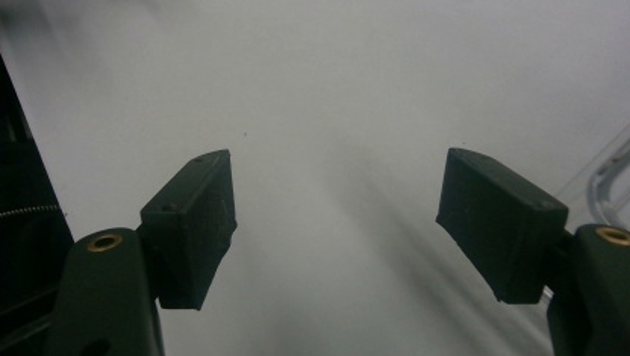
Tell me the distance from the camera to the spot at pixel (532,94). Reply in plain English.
15.1 cm or so.
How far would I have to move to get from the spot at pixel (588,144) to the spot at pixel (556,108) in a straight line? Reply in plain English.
2.1 cm
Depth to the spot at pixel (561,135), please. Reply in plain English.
Close to 14.1 cm.
